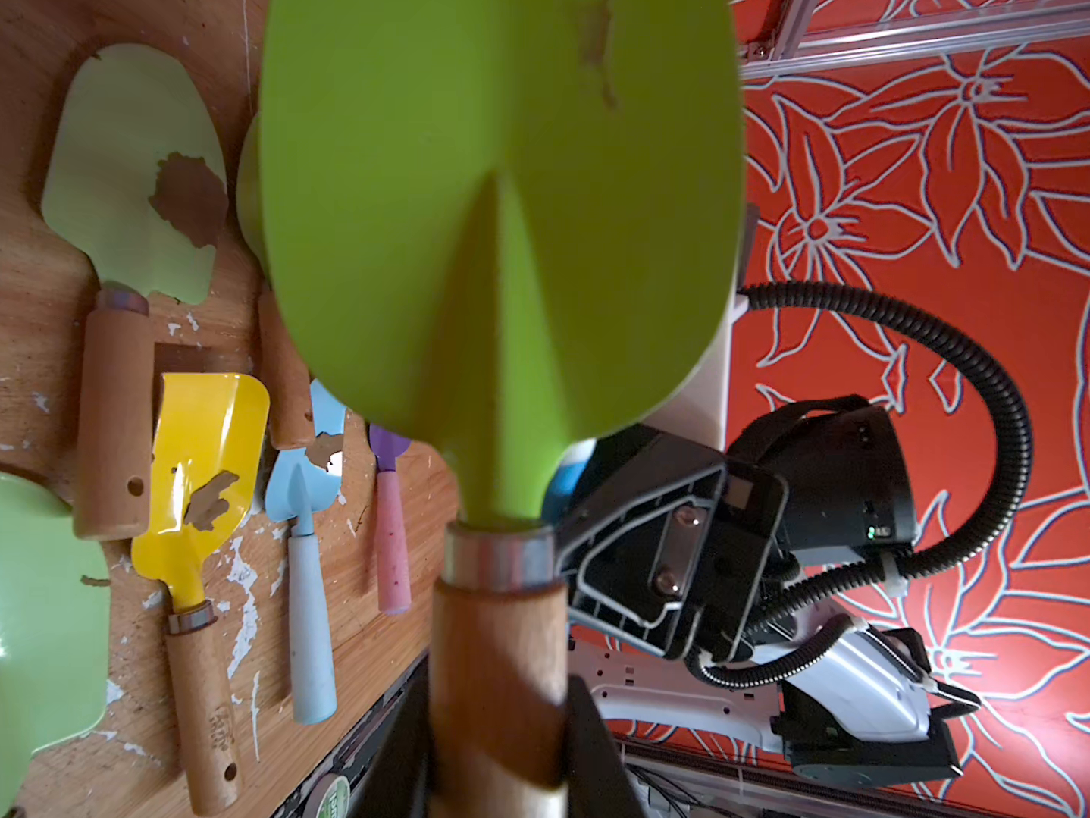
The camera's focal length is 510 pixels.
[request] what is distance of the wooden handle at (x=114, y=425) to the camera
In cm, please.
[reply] 18.4 cm or so.
